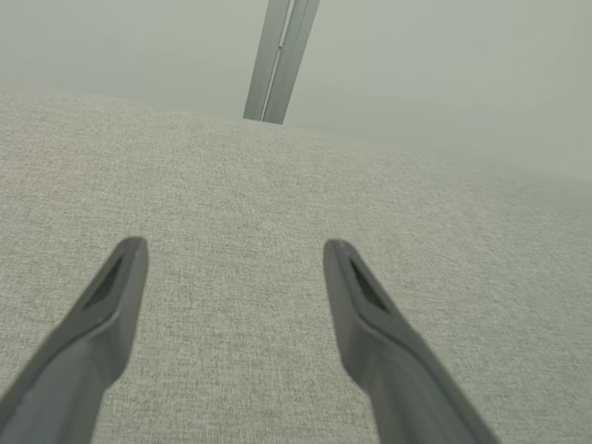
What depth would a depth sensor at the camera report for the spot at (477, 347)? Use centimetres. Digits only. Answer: 25.6
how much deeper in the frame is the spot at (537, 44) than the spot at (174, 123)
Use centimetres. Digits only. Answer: 39.6
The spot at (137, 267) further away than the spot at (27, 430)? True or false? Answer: true
